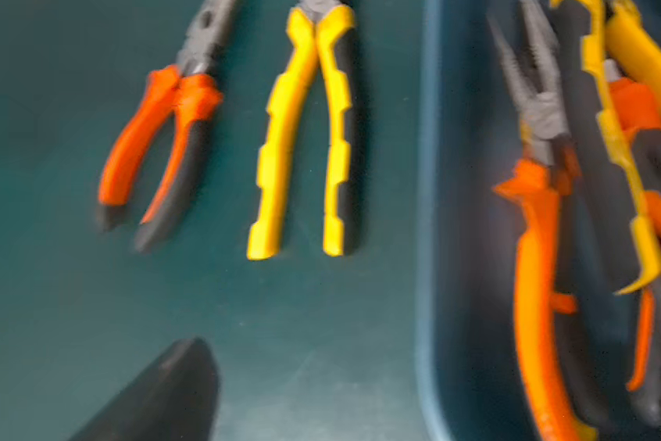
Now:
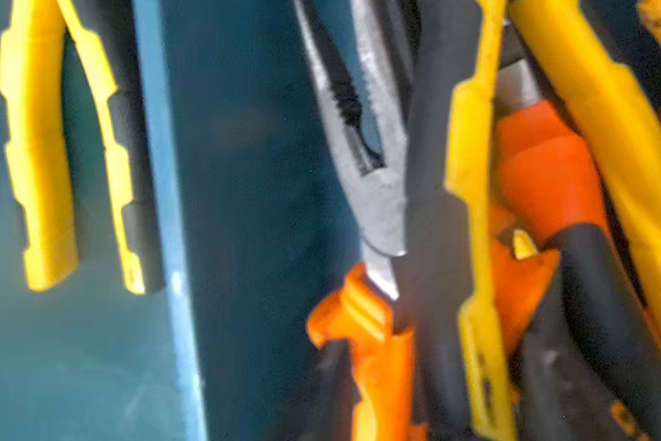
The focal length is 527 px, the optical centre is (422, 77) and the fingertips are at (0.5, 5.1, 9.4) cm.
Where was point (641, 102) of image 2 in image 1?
out of view
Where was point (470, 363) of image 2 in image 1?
[606, 134]
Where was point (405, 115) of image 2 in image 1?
[556, 62]
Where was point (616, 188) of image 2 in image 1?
out of view
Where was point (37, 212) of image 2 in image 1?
[271, 194]
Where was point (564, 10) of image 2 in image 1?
[632, 26]
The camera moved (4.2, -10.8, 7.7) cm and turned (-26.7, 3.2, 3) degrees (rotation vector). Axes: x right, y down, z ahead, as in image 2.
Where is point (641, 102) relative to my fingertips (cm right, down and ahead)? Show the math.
In image 1: out of view, so can't triangulate
Depth: about 10.1 cm
Right of the camera = (x - centre x) * depth / focal length = (641 - 422) * 10.1 / 527 = 4.2 cm
Down from the camera = (y - centre y) * depth / focal length = (102 - 77) * 10.1 / 527 = 0.5 cm
From the fingertips = (right, down, depth) - fingertips = (4.2, 0.5, 10.1) - (0.5, 5.1, 9.4) = (3.7, -4.6, 0.7) cm
Between the fingers? no
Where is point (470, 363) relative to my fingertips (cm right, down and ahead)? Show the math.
In image 1: (606, 134)
Lens distortion: small
Corrected for the turn = (606, 134) rotated by (26.7, -3.2, -3) degrees = (580, -129)
Disparity in y = -129 - 363 = -492 px
Pixels from centre = -129 - 77 = -206 px
Depth = (focal length * move down - pixels from centre * move ahead) / disparity = (527 * (-10.8) - (-206) * 7.7) / (-492) = (-5691.6 - (-1586.2)) / (-492) = -4105.4 / (-492) = 8.3 cm
Right of the camera: about 0.8 cm
Down from the camera: about 4.2 cm
From the fingertips = (right, down, depth) - fingertips = (0.8, 4.2, 8.3) - (0.5, 5.1, 9.4) = (0.3, -0.9, -1.1) cm
Between the fingers? maybe
